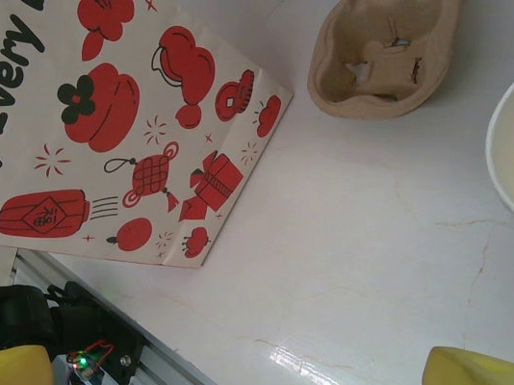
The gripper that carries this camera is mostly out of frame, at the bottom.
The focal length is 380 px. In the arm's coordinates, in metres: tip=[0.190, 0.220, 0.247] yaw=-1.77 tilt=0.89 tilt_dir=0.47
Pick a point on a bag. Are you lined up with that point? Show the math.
Bag: pixel (104, 132)
Spot straight below the gripper: (430, 326)
Gap right in the picture ≈ -0.170 m
Gap up in the picture ≈ 0.137 m
Picture right, in the arm's axes = (cos(yaw), sin(yaw)) = (cos(-1.77), sin(-1.77)) = (-0.198, -0.980)
Picture up, in the arm's axes = (-sin(yaw), cos(yaw)) = (0.980, -0.198)
Move = gap right · picture right + gap up · picture up = -0.170 · (-0.198, -0.980) + 0.137 · (0.980, -0.198) = (0.168, 0.139) m
New position = tip + move = (0.190, 0.220) + (0.168, 0.139) = (0.358, 0.359) m
Distance to move = √(0.168² + 0.139²) = 0.218 m
Lined up (within 0.02 m)? 0.218 ≥ 0.02, so no
